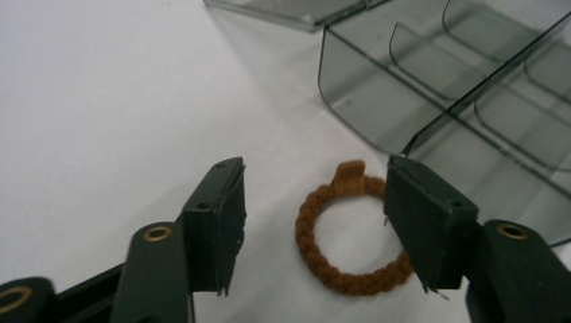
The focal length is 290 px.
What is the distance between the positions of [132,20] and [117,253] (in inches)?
6.48

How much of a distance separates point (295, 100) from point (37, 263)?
0.452 ft

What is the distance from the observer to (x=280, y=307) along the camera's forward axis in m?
0.109

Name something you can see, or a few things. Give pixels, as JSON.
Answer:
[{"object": "brown braided ring", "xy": [307, 236]}]

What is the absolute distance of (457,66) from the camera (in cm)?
18.8

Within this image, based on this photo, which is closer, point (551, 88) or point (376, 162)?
point (376, 162)

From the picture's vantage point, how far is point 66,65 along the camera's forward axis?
17.5 centimetres

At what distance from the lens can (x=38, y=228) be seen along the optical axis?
121 mm

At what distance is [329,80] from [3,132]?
16.7 centimetres

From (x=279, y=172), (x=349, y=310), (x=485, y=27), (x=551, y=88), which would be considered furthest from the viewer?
(x=485, y=27)

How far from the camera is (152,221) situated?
12.5 cm

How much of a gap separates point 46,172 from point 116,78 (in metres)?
0.066

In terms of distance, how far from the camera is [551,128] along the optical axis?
0.161 metres

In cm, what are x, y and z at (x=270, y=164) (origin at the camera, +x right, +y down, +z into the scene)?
(-0.8, 0.2, 14.2)

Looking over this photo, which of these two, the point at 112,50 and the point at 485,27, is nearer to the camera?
the point at 112,50

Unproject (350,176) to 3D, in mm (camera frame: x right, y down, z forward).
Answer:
(29, 7, 129)

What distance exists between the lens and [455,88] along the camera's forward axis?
0.177 m

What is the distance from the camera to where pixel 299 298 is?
111 millimetres
